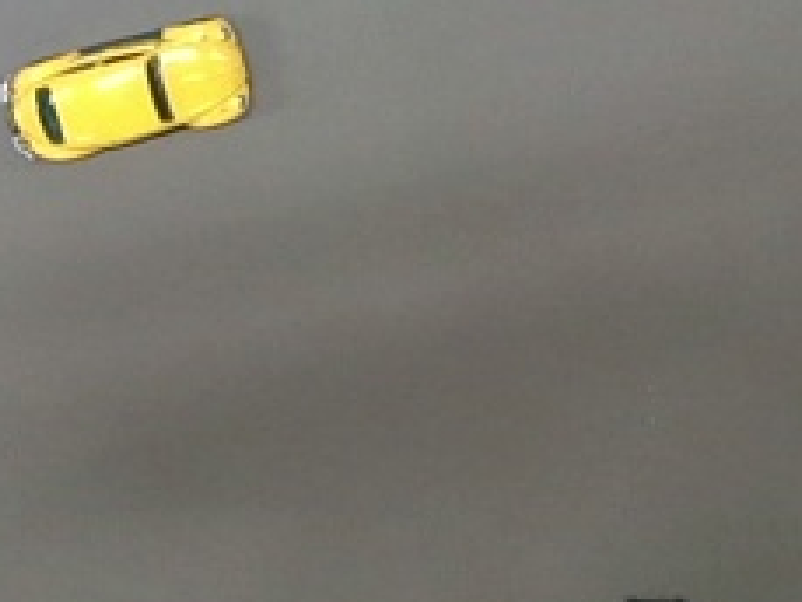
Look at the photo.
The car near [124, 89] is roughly five centimetres across.
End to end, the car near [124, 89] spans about eleven centimetres.
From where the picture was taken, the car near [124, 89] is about fifty-nine centimetres away.
